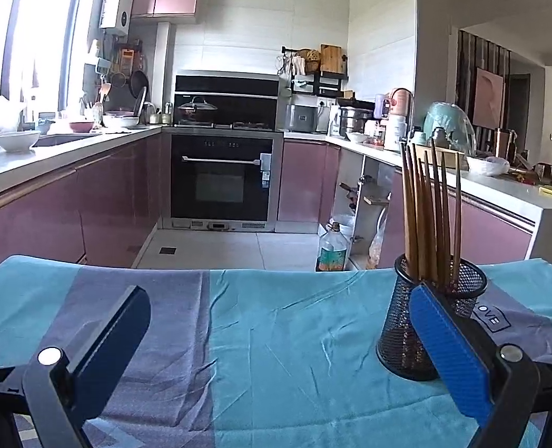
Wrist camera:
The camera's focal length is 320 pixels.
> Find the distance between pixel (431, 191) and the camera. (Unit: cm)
Around 30.4 centimetres
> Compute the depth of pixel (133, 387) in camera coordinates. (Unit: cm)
Around 21.1 centimetres
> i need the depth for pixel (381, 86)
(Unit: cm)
Around 197.9 centimetres
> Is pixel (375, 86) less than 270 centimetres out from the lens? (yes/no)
Yes
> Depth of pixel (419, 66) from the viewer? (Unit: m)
Around 1.543 metres
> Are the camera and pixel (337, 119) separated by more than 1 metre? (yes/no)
Yes
